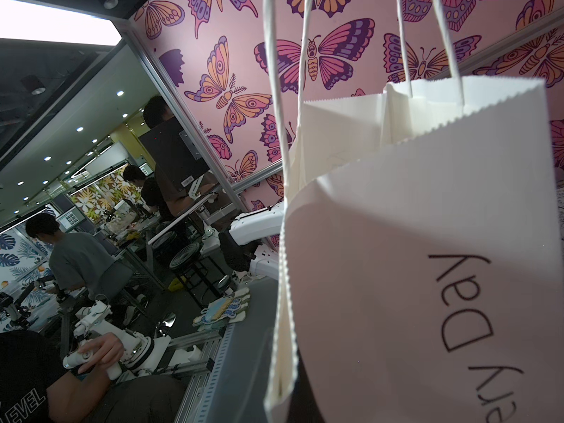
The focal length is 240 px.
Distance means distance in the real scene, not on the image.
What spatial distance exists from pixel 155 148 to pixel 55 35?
1.393 feet

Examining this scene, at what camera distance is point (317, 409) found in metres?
0.063

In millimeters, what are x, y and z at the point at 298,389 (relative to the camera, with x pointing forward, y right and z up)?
(66, 4, -45)

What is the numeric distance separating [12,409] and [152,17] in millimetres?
1106

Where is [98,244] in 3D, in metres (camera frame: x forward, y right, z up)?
(2.261, -1.766, -0.291)

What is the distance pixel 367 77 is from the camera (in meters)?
0.659

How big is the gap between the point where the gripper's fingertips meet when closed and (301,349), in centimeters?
2.0

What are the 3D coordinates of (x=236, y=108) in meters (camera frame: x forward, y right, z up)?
(0.744, -0.145, 0.303)

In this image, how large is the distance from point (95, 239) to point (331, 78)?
2.576m

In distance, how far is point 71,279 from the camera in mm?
2083

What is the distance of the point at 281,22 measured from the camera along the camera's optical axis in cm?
62.8

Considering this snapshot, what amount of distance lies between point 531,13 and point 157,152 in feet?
3.630

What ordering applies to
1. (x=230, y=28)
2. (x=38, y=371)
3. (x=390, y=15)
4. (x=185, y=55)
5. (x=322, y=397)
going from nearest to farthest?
1. (x=322, y=397)
2. (x=390, y=15)
3. (x=230, y=28)
4. (x=185, y=55)
5. (x=38, y=371)

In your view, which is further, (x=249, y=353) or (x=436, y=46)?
(x=249, y=353)

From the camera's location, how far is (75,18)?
1.618 feet

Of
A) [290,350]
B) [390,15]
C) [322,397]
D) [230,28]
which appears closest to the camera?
[290,350]

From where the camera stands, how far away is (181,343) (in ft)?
3.102

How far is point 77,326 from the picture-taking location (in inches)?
30.82

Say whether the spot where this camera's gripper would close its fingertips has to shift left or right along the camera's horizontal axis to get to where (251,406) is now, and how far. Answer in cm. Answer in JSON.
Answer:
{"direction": "left", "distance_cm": 7.9}

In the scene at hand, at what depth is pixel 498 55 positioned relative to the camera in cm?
58.3

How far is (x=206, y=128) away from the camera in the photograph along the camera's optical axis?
787 millimetres

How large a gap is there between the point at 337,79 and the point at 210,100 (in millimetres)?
390

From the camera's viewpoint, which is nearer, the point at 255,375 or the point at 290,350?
the point at 290,350

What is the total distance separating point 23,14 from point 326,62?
2.080 feet

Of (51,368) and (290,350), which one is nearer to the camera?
(290,350)

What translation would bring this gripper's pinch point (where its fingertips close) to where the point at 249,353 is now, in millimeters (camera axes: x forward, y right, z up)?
(660, -103, -369)

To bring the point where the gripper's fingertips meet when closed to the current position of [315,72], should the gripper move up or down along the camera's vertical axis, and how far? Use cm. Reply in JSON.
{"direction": "up", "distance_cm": 41.9}
